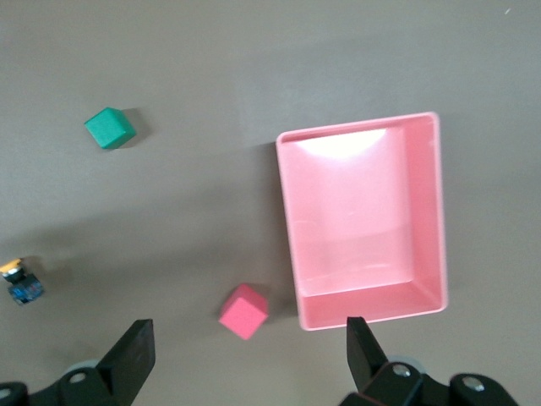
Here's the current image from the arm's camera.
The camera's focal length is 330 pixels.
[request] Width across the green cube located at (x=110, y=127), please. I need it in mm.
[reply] Around 59 millimeters across.
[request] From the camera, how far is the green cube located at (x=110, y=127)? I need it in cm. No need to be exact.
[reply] The camera is 51 centimeters from the green cube located at (x=110, y=127).
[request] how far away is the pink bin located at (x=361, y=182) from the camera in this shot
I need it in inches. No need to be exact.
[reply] I'd estimate 23 inches.
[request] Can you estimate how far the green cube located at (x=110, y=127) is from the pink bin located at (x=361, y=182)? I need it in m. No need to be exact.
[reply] The distance is about 0.43 meters.
